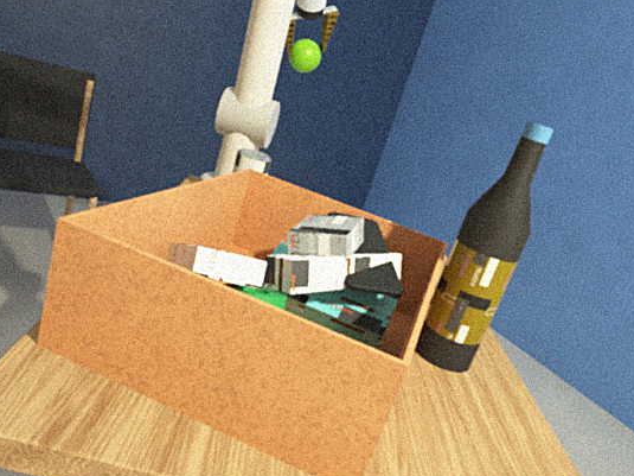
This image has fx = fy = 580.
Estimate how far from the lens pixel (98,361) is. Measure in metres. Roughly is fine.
around 0.49 meters
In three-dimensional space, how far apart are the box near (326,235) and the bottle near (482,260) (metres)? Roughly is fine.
around 0.18 meters
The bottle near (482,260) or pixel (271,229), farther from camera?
pixel (271,229)
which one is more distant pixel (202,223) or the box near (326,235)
pixel (202,223)
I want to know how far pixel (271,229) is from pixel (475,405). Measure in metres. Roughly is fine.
around 0.38 meters
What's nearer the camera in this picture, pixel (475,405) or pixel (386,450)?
pixel (386,450)
